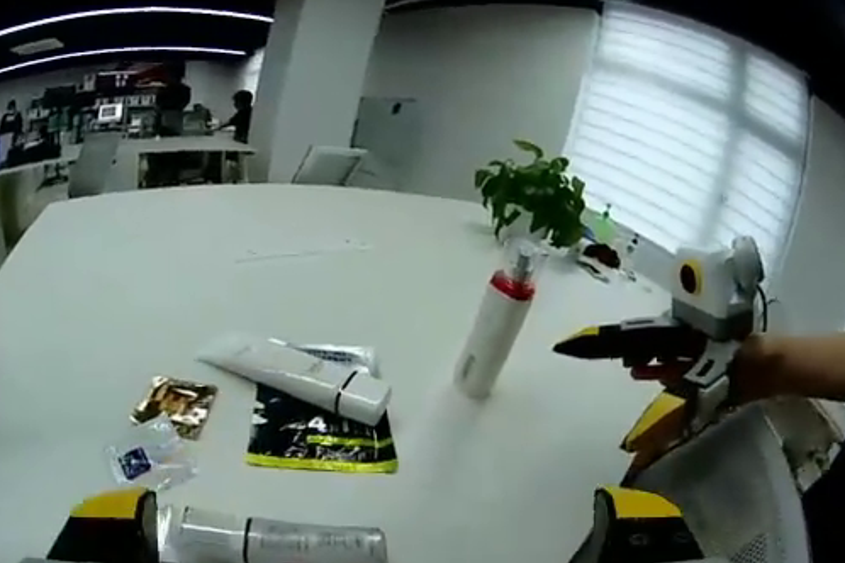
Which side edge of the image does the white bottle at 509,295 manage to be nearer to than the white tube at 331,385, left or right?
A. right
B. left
A.
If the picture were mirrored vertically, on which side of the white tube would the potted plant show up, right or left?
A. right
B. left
A.
